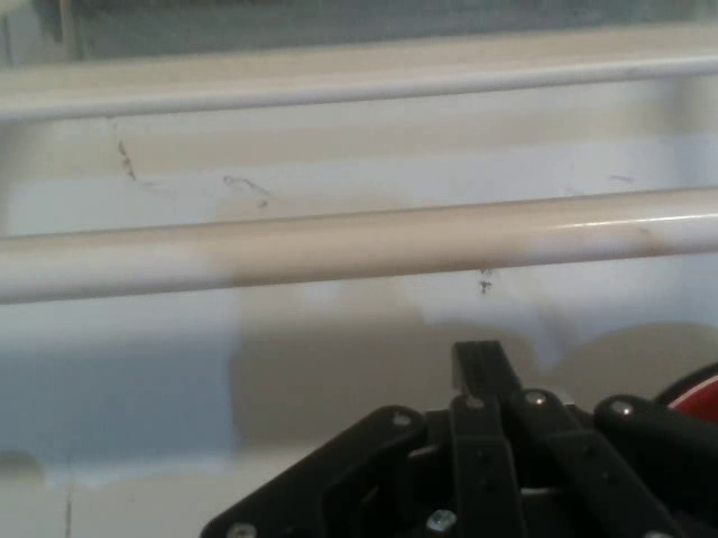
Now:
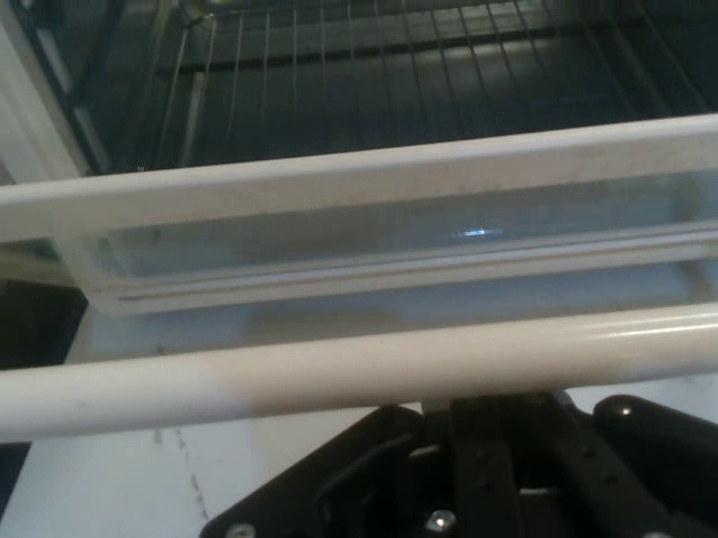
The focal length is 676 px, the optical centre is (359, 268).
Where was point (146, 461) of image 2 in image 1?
[72, 132]
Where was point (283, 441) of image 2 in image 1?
[215, 118]
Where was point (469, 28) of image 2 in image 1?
out of view
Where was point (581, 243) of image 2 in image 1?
out of view
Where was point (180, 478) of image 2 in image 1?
[107, 147]
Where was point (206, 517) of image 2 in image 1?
[135, 179]
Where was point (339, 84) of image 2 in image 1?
out of view
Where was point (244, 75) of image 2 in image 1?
out of view
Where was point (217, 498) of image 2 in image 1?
[146, 164]
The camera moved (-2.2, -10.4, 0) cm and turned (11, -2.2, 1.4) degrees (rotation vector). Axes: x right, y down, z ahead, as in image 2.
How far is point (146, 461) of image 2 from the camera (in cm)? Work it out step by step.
Same point in image 1: (72, 132)
Lens distortion: small
Corrected for the turn = (72, 132) rotated by (-11, 2.2, -1.4) degrees = (106, 271)
Shift in y = 271 - 461 = -190 px
Pixels from centre = 271 - 268 = 3 px
Depth = (focal length * move down - pixels from centre * move ahead) / shift = (676 * (-10.4) - 3 * 0) / (-190) = (-7030.4 - 0) / (-190) = -7030.4 / (-190) = 37.0 cm
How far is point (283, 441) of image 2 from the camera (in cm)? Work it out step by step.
Same point in image 1: (215, 118)
Lens distortion: small
Corrected for the turn = (215, 118) rotated by (-11, 2.2, -1.4) degrees = (243, 254)
Shift in y = 254 - 441 = -187 px
Pixels from centre = 254 - 268 = -14 px
Depth = (focal length * move down - pixels from centre * move ahead) / shift = (676 * (-10.4) - (-14) * 0) / (-187) = (-7030.4 - 0) / (-187) = -7030.4 / (-187) = 37.6 cm
